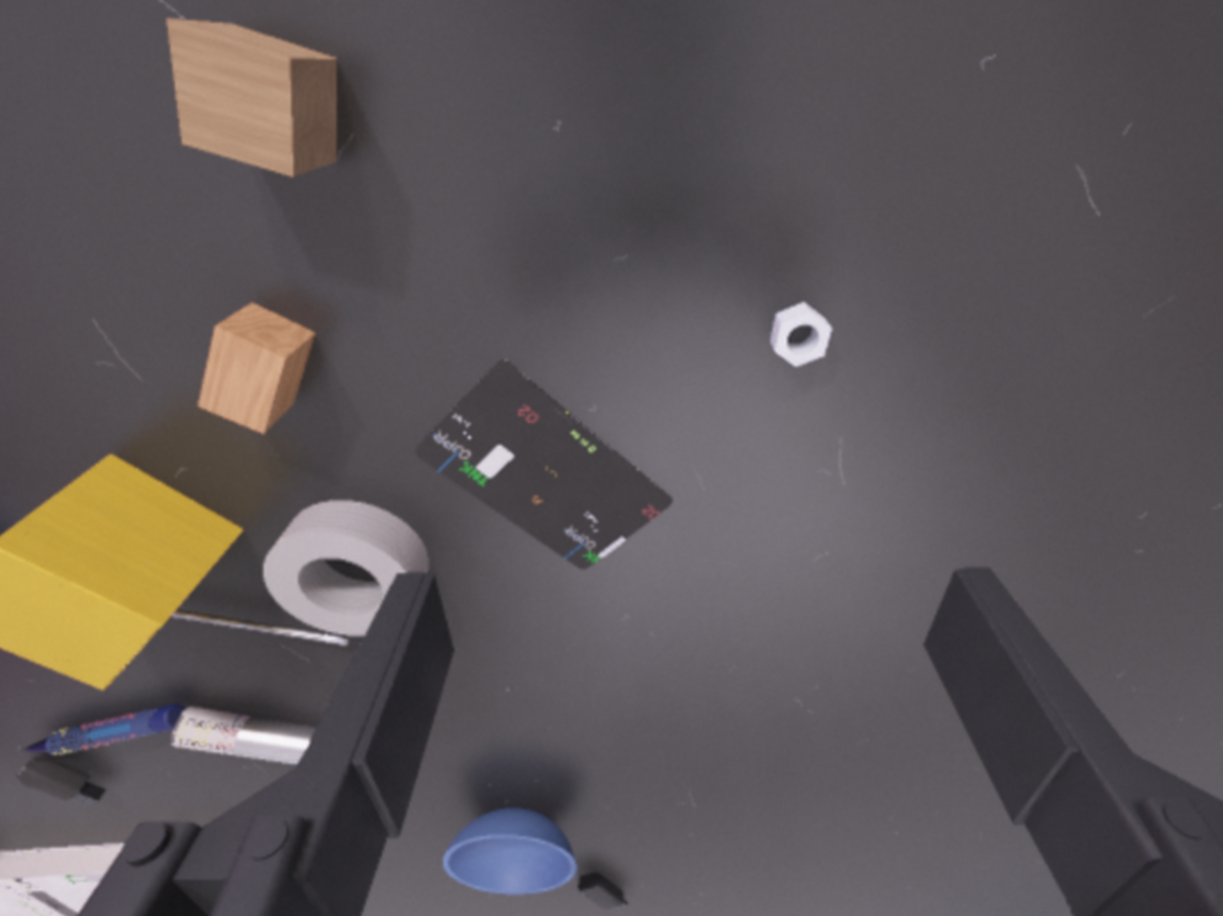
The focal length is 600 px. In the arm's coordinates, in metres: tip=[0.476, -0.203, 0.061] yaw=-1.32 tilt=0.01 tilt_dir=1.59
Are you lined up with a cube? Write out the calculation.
Cube: at (92, 573)
Spot straight below the gripper: (672, 392)
Gap right in the image ≈ -0.189 m
Gap up in the image ≈ -0.044 m
Image right, in the arm's axes = (cos(yaw), sin(yaw)) = (cos(-1.32), sin(-1.32)) = (0.248, -0.969)
Image up, in the arm's axes = (-sin(yaw), cos(yaw)) = (0.969, 0.248)
Move = gap right * image right + gap up * image up = -0.189 * (0.248, -0.969) + (-0.044) * (0.969, 0.248) = (-0.090, 0.172) m
Target = tip + move = (0.476, -0.203) + (-0.090, 0.172) = (0.386, -0.031) m
Distance to move = sqrt((-0.090)^2 + 0.172^2) = 0.194 m
Lined up (within 0.02 m)? 0.194 >= 0.02, so no
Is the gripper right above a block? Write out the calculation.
Block: at (255, 367)
Spot straight below the gripper: (672, 392)
Gap right in the image ≈ -0.127 m
Gap up in the image ≈ 0.018 m
Image right, in the arm's axes = (cos(yaw), sin(yaw)) = (cos(-1.32), sin(-1.32)) = (0.248, -0.969)
Image up, in the arm's axes = (-sin(yaw), cos(yaw)) = (0.969, 0.248)
Move = gap right * image right + gap up * image up = -0.127 * (0.248, -0.969) + 0.018 * (0.969, 0.248) = (-0.014, 0.128) m
Target = tip + move = (0.476, -0.203) + (-0.014, 0.128) = (0.462, -0.075) m
Distance to move = sqrt((-0.014)^2 + 0.128^2) = 0.129 m
Lined up (within 0.02 m)? 0.129 >= 0.02, so no
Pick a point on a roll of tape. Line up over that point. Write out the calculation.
Roll of tape: at (323, 583)
Spot straight below the gripper: (672, 392)
Gap right in the image ≈ -0.141 m
Gap up in the image ≈ -0.085 m
Image right, in the arm's axes = (cos(yaw), sin(yaw)) = (cos(-1.32), sin(-1.32)) = (0.248, -0.969)
Image up, in the arm's axes = (-sin(yaw), cos(yaw)) = (0.969, 0.248)
Move = gap right * image right + gap up * image up = -0.141 * (0.248, -0.969) + (-0.085) * (0.969, 0.248) = (-0.117, 0.116) m
Target = tip + move = (0.476, -0.203) + (-0.117, 0.116) = (0.359, -0.087) m
Distance to move = sqrt((-0.117)^2 + 0.116^2) = 0.165 m
Lined up to begin with (within 0.02 m)? 0.165 >= 0.02, so no
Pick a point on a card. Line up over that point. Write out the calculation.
Card: at (542, 469)
Spot straight below the gripper: (672, 392)
Gap right in the image ≈ -0.047 m
Gap up in the image ≈ -0.032 m
Image right, in the arm's axes = (cos(yaw), sin(yaw)) = (cos(-1.32), sin(-1.32)) = (0.248, -0.969)
Image up, in the arm's axes = (-sin(yaw), cos(yaw)) = (0.969, 0.248)
Move = gap right * image right + gap up * image up = -0.047 * (0.248, -0.969) + (-0.032) * (0.969, 0.248) = (-0.043, 0.038) m
Target = tip + move = (0.476, -0.203) + (-0.043, 0.038) = (0.433, -0.165) m
Distance to move = sqrt((-0.043)^2 + 0.038^2) = 0.057 m
Lined up to begin with (within 0.02 m)? 0.057 >= 0.02, so no
